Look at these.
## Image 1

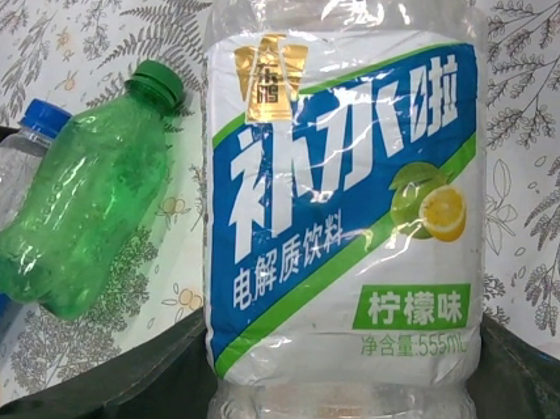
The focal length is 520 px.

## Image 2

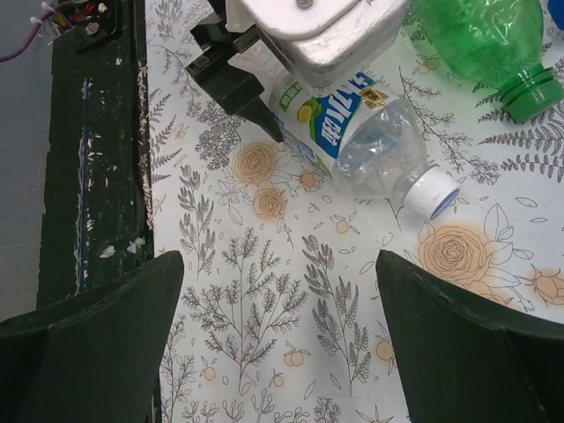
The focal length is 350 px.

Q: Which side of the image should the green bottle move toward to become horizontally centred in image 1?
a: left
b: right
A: b: right
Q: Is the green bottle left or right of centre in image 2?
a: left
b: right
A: b: right
